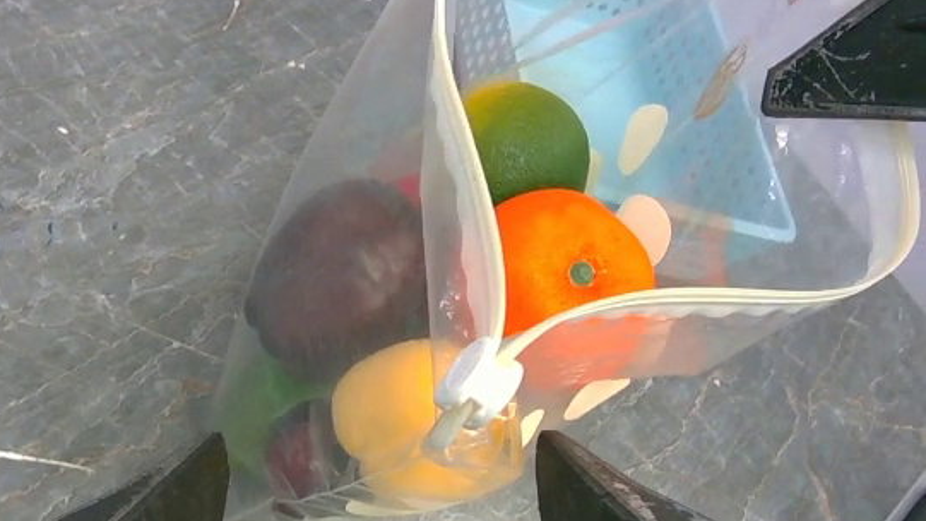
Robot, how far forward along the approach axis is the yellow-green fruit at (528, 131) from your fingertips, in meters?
around 0.154 m

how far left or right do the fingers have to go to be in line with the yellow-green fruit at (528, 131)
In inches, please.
right: 2.3 in

